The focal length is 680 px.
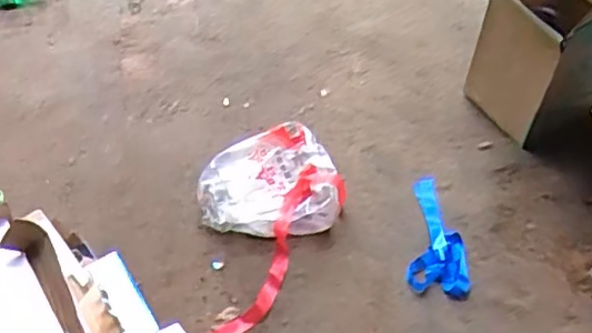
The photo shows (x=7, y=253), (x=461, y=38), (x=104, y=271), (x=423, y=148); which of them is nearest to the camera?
(x=7, y=253)

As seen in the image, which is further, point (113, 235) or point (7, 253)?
point (113, 235)

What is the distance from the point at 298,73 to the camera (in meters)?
1.718

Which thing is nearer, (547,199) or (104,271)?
(104,271)

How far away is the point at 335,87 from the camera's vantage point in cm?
167.8

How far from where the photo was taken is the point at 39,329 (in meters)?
1.069

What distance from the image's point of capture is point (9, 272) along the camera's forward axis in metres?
1.065

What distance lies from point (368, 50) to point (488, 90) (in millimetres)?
312

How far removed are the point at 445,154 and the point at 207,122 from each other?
56.7 cm

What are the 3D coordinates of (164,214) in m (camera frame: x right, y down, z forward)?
(-0.282, 0.104, 1.454)

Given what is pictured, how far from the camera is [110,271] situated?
1271 mm

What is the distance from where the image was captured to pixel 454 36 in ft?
5.758

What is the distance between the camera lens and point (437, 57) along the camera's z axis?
67.27 inches

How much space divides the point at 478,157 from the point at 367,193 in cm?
28.6

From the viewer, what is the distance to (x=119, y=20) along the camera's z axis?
182.2 cm

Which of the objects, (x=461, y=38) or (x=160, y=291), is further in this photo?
(x=461, y=38)

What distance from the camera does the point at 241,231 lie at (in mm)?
1418

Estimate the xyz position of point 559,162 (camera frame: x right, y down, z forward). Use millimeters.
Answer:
(595, -8, 1566)

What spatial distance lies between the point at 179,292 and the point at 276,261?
0.666 feet

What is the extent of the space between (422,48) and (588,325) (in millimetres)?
767

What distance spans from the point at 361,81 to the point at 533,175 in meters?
0.455

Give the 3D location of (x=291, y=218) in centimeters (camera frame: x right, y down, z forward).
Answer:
(-0.9, 10.7, 140.3)

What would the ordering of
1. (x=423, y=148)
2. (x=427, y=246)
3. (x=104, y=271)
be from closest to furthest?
1. (x=104, y=271)
2. (x=427, y=246)
3. (x=423, y=148)
